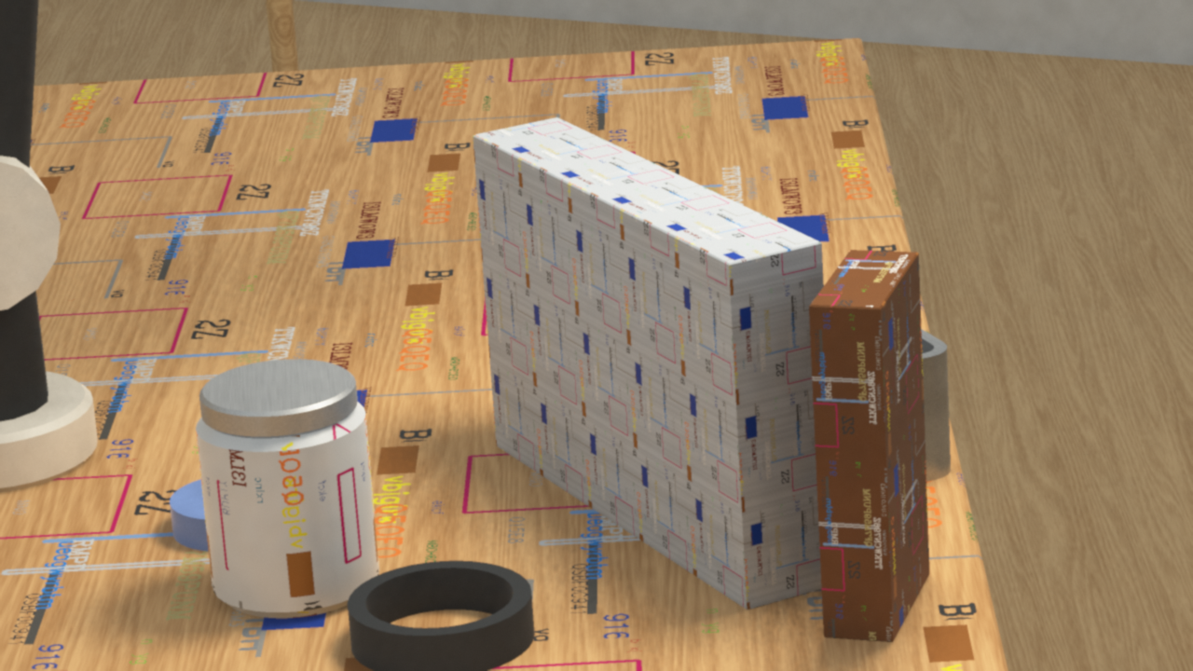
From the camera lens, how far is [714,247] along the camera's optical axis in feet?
6.178

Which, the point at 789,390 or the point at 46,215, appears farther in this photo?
the point at 46,215

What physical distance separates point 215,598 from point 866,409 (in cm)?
38.1

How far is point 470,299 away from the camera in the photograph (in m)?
2.416

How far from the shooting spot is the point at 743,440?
189.1 centimetres

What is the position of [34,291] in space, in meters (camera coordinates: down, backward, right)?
(-0.025, -2.121, -0.321)

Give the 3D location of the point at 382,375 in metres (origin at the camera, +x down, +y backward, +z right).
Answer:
(0.024, -2.291, -0.132)

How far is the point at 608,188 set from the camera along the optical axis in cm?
198.8

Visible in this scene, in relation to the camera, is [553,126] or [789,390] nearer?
[789,390]

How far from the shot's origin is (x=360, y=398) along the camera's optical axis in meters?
2.255

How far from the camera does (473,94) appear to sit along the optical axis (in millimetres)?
2875

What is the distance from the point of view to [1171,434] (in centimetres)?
417.9

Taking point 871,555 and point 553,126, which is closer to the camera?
point 871,555

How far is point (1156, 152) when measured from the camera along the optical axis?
17.006 ft

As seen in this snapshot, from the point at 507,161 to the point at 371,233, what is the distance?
1.663 feet

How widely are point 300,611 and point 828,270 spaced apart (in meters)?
0.602

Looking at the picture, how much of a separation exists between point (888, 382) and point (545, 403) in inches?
12.07

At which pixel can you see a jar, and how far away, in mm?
(286,487), 1918 mm
